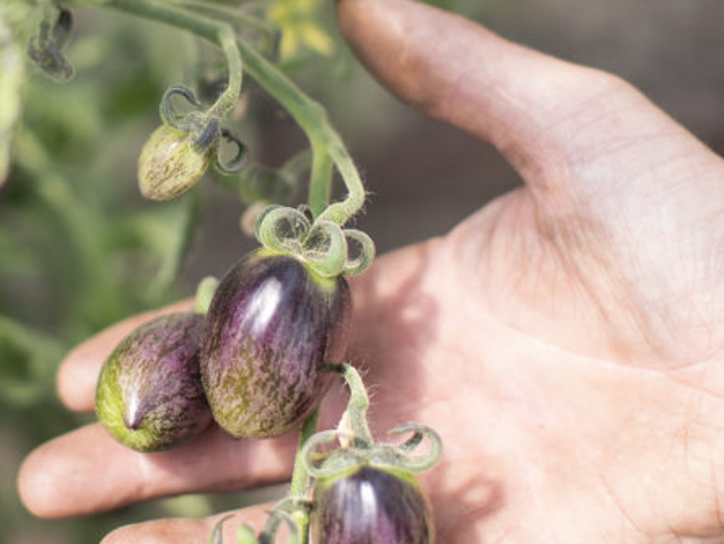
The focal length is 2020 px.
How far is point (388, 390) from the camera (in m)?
0.517
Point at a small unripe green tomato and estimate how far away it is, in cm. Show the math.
Position in the image: (155, 385)
Endpoints: (139, 451), (173, 315)
Apparent size = sqrt((173 - 139)^2 + (451 - 315)^2) = 140 px
True size ≈ 3.1 cm
Distance from the camera = focal length * true size / apparent size = 2020 * 3.1 / 140 = 44.7 cm
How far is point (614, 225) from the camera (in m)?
0.492
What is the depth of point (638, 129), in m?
0.497
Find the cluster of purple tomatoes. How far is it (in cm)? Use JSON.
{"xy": [347, 512], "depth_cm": 39.8}
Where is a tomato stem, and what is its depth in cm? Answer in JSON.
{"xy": [249, 62], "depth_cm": 44.4}
